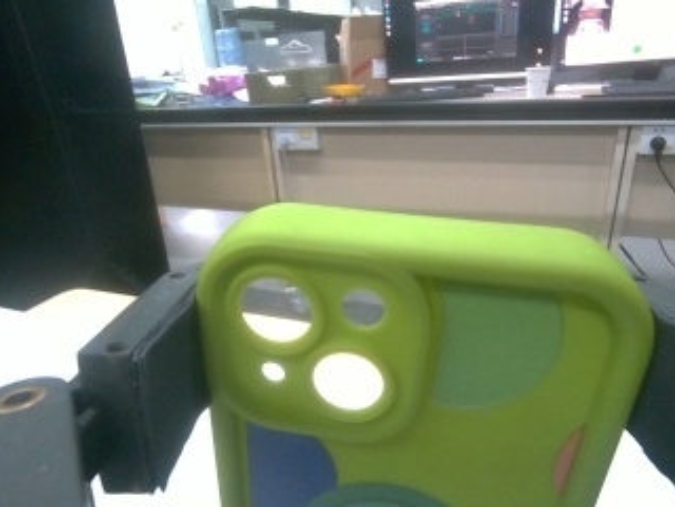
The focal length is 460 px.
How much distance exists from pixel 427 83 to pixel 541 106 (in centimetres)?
89.1

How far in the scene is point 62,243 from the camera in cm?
151.5

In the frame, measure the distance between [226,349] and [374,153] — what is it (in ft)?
5.238

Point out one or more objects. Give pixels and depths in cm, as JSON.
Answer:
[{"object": "green phone case", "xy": [416, 358], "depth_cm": 7.8}]

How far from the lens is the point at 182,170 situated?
1.961 meters

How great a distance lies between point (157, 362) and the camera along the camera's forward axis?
7.1cm

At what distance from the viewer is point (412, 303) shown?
0.247ft

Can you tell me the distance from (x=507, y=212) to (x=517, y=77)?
0.573m

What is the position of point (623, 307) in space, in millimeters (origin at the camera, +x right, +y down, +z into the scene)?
(45, 9, 70)

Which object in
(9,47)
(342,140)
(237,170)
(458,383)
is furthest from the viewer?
(237,170)

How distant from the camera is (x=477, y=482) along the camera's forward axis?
8.6cm

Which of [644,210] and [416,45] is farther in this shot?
[416,45]

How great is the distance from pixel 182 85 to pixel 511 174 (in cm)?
148.9

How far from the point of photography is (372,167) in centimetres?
165.6

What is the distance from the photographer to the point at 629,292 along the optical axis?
70 millimetres

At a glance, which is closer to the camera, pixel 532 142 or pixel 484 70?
pixel 532 142

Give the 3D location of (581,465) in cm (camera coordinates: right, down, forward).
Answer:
(4.4, 3.8, 8.0)

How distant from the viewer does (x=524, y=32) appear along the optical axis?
5.455 ft
